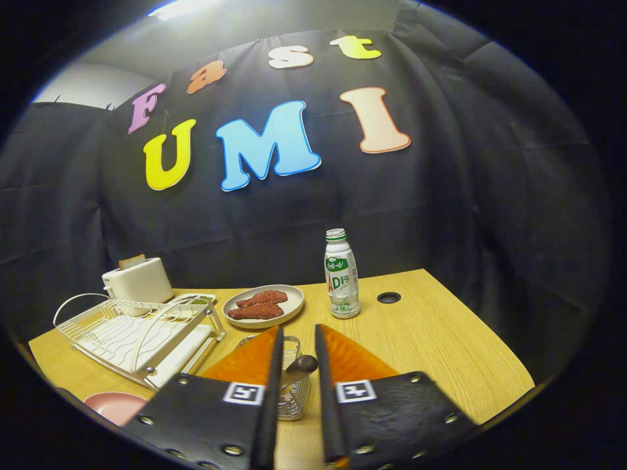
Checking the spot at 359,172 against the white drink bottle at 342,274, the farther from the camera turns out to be the spot at 359,172.
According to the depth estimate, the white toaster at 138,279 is 48 cm from the camera.
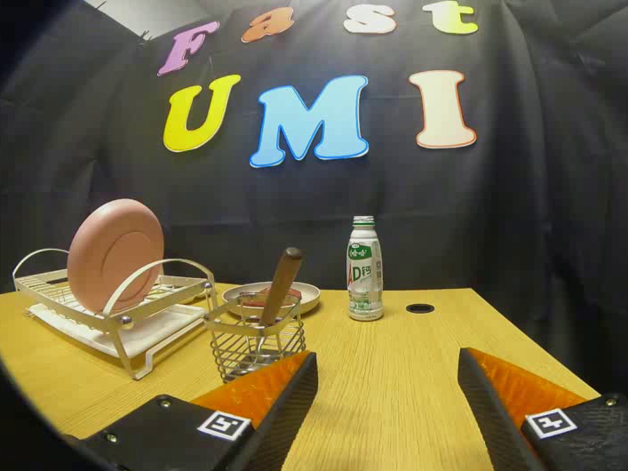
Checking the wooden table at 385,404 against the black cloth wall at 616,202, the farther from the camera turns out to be the black cloth wall.
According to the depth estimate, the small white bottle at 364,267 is 47 cm from the camera.
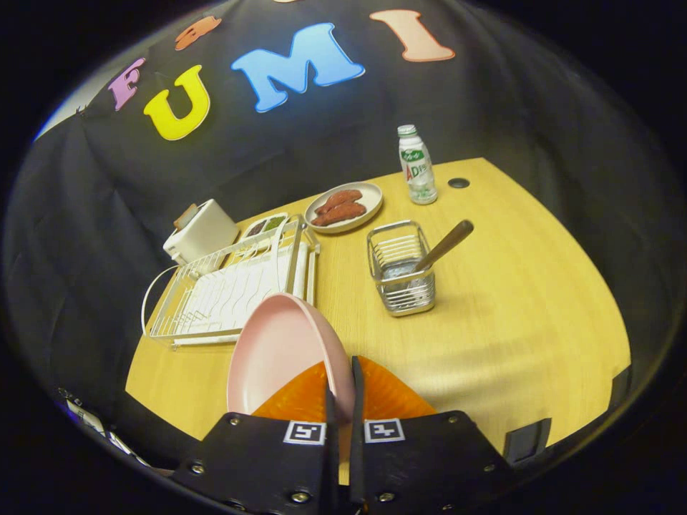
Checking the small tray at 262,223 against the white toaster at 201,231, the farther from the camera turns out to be the small tray.
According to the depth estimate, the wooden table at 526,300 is 24 cm from the camera.
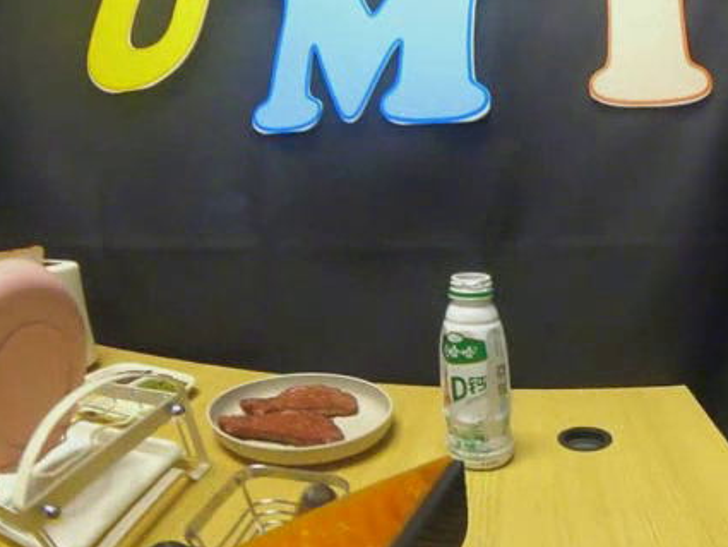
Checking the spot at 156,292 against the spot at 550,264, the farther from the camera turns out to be the spot at 156,292.
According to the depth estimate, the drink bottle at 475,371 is 46 cm from the camera.
